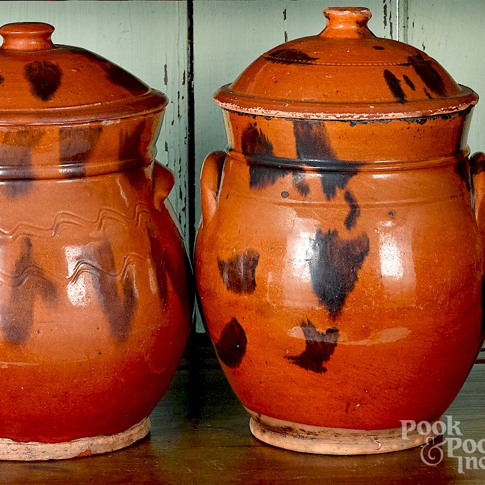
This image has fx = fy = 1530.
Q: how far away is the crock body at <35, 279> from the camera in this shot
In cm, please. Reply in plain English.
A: The depth is 89.2 cm.
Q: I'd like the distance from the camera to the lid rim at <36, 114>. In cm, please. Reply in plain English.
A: About 88.0 cm from the camera.
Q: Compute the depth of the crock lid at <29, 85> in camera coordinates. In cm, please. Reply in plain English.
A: The camera is 89.4 cm from the crock lid at <29, 85>.
